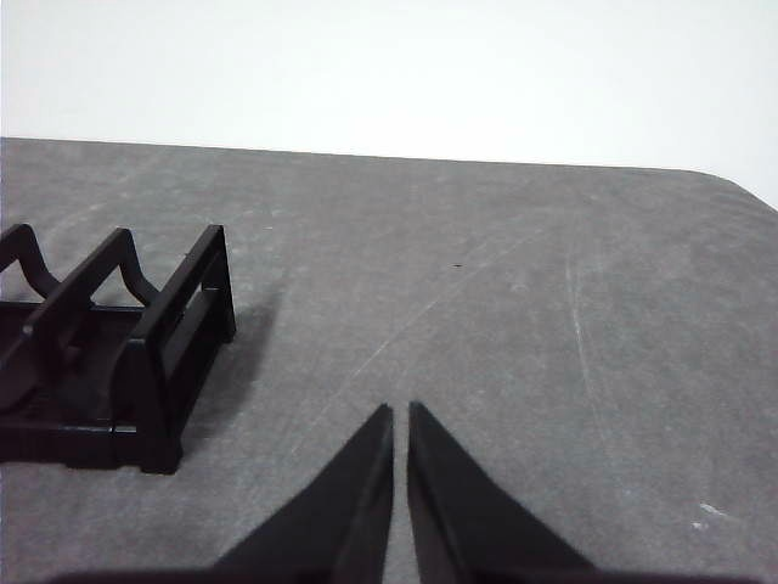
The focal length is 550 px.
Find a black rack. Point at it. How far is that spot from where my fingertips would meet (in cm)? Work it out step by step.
Where the fingertips would meet: pixel (403, 422), depth ≈ 12.3 cm
Black rack: pixel (85, 388), depth ≈ 26.2 cm
Forward = object depth - fingertip depth = 26.2 - 12.3 = 13.9 cm
Right of the fingertips ≈ -15.0 cm
Down from the fingertips ≈ 1.7 cm
Total distance = sqrt(forward^2 + right^2 + down^2) = sqrt(13.9^2 + (-15.0)^2 + 1.7^2) = 20.5 cm
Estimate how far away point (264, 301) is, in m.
0.400
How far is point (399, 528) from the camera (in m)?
0.246
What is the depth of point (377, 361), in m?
0.346
